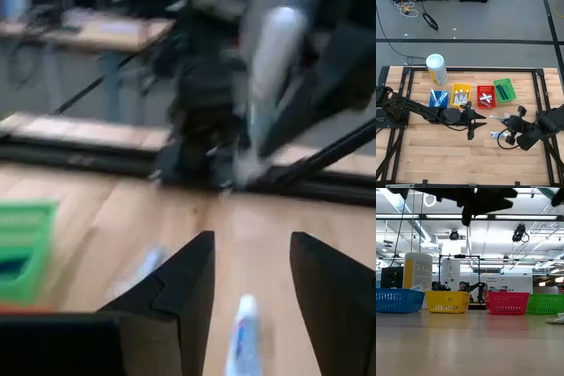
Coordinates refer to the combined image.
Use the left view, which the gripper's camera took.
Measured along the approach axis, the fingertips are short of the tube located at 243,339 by 6 in.
